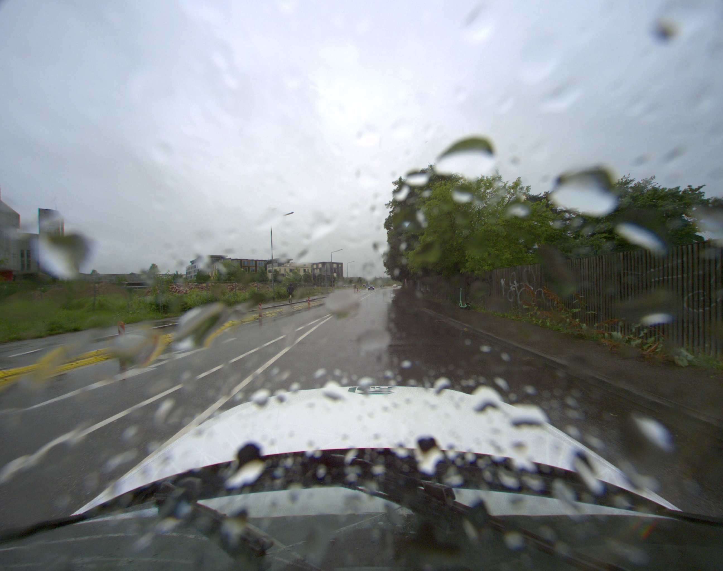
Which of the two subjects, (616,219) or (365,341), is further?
(616,219)

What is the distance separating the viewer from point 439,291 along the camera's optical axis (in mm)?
22446

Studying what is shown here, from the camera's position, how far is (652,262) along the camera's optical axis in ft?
18.4

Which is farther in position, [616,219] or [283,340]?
[616,219]

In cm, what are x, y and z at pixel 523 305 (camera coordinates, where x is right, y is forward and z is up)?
(595, 1028, -83)

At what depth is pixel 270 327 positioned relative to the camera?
1380cm

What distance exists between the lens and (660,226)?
138 feet

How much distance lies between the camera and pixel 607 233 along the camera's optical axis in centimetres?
4579

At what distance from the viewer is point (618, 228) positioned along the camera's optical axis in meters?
46.8

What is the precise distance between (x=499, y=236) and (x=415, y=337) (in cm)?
1027

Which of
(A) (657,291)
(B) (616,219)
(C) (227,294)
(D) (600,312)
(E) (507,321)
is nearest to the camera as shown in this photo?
(A) (657,291)

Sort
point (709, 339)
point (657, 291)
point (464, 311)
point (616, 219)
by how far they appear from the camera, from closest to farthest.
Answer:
point (709, 339) → point (657, 291) → point (464, 311) → point (616, 219)

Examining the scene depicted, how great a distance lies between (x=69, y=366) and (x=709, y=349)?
12.0m

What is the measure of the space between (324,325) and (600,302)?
8.22m

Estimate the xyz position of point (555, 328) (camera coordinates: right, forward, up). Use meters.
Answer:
(5.41, 7.76, -1.26)

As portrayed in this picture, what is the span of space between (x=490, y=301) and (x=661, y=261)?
7.71 metres

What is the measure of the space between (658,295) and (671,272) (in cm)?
53

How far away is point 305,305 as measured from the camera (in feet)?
70.3

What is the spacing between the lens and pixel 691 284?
16.1 feet

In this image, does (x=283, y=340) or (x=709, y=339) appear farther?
(x=283, y=340)

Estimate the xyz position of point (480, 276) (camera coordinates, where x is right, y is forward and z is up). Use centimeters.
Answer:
(599, 1428, 36)

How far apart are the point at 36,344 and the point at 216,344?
7360 mm

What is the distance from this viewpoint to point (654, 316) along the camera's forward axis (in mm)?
5563
